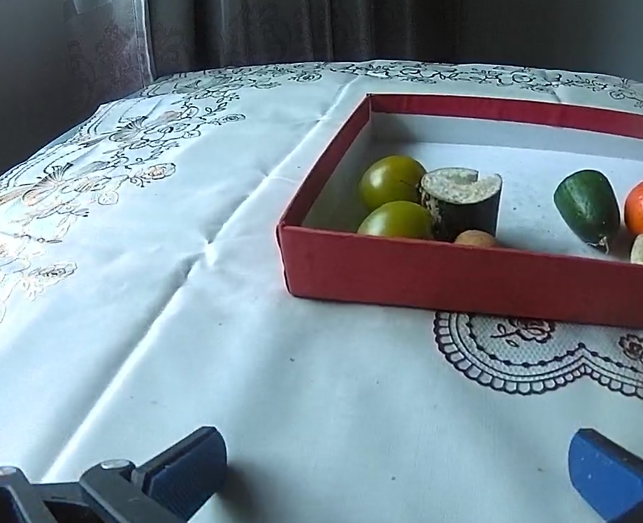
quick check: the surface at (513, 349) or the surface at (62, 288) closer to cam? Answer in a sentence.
Of the surface at (513, 349) and the surface at (62, 288), the camera is closer to the surface at (513, 349).
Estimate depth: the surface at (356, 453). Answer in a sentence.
The z-distance from the camera to the surface at (356, 453) is 5.9 inches.
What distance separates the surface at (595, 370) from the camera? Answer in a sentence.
The camera is separated from the surface at (595, 370) by 6.5 inches.
